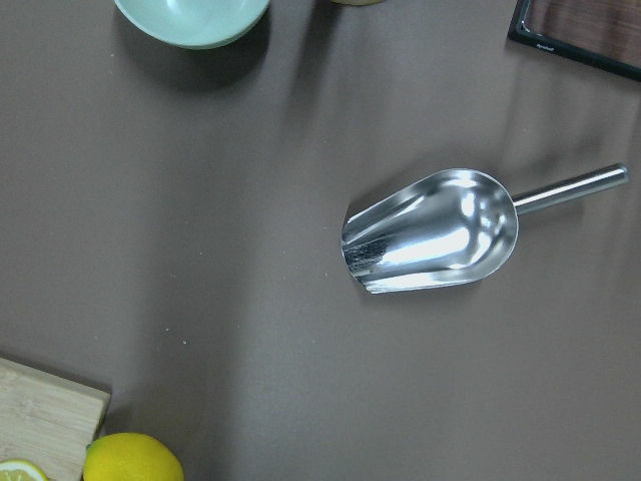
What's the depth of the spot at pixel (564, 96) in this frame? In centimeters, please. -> 42.5 centimeters
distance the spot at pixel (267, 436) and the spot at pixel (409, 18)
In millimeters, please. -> 404 millimeters
